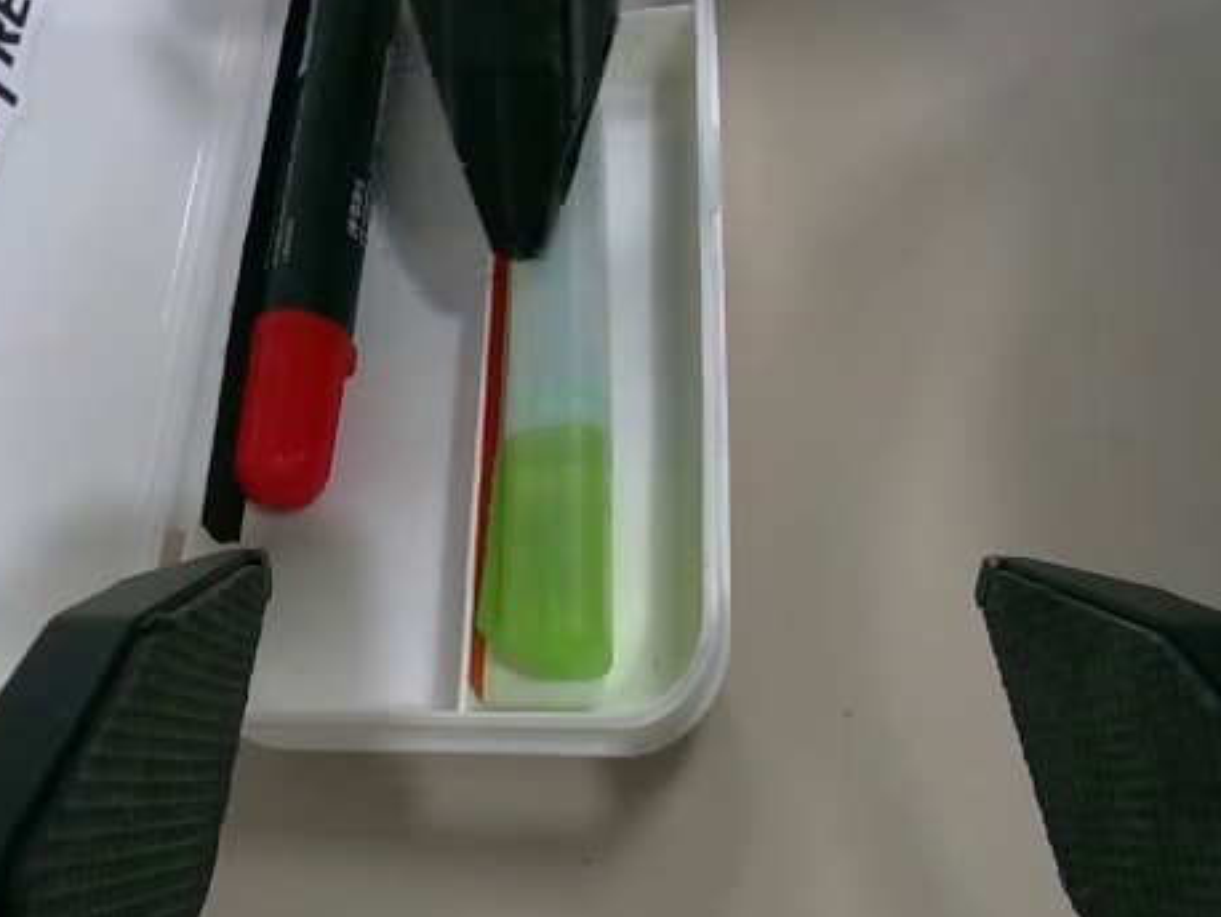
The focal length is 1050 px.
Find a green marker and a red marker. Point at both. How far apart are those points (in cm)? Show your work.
Green marker: pixel (555, 513), depth ≈ 15.0 cm
Red marker: pixel (315, 214), depth ≈ 16.5 cm
Difference in the image plane ≈ 6.0 cm
Depth difference = 16.5 − 15.0 = 1.5 cm
Total distance = √(difference in the image plane² + depth difference²) = √(6.0² + 1.5²) = 6.2 cm
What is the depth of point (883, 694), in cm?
15.6
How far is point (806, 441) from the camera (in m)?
0.173
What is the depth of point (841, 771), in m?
0.153
